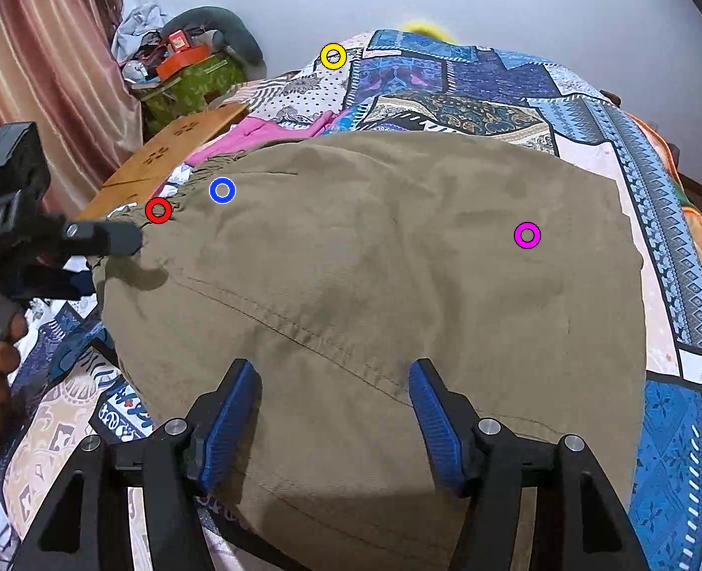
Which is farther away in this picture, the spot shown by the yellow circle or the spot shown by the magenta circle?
spot shown by the yellow circle
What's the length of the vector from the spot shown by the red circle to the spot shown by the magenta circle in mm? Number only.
243
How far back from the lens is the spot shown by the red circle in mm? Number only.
178
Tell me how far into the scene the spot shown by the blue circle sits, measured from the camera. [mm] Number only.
186
